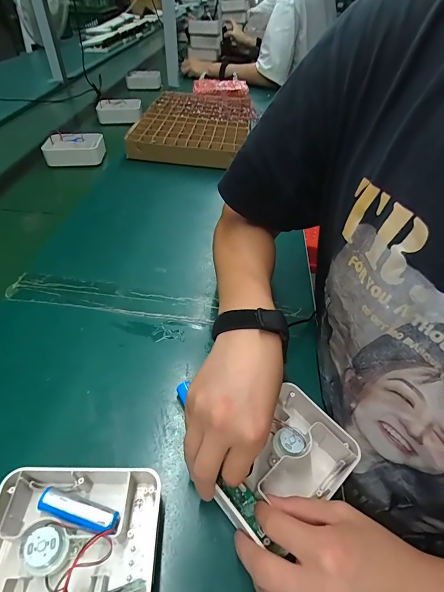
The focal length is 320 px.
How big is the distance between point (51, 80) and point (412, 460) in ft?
5.25

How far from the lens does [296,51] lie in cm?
118.8

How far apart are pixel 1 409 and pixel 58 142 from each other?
2.124ft

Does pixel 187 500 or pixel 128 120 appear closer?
pixel 187 500

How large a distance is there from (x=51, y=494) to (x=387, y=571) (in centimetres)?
26.1

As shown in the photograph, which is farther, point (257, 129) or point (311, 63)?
point (257, 129)

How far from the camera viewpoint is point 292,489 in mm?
312

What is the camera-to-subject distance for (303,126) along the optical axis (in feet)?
0.94

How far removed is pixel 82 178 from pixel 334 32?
636 millimetres

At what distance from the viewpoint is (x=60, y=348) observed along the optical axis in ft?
1.32

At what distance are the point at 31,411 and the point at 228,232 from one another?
297 millimetres

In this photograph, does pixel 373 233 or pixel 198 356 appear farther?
pixel 198 356

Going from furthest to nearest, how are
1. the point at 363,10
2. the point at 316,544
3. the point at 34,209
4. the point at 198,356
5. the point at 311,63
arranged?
1. the point at 34,209
2. the point at 198,356
3. the point at 311,63
4. the point at 363,10
5. the point at 316,544

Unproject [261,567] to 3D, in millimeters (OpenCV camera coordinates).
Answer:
(28, 192, 229)

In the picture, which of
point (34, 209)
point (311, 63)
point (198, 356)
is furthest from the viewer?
point (34, 209)

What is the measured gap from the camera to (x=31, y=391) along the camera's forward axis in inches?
14.21

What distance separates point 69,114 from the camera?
1.07 metres

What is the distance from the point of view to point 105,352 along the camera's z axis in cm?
40.3

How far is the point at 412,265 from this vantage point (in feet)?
0.74

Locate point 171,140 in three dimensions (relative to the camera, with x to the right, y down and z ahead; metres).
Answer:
(-0.120, -0.366, 0.765)

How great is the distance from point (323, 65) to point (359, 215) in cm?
12.4

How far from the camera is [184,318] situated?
0.45 meters

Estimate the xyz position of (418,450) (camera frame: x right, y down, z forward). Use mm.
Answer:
(165, 129, 272)
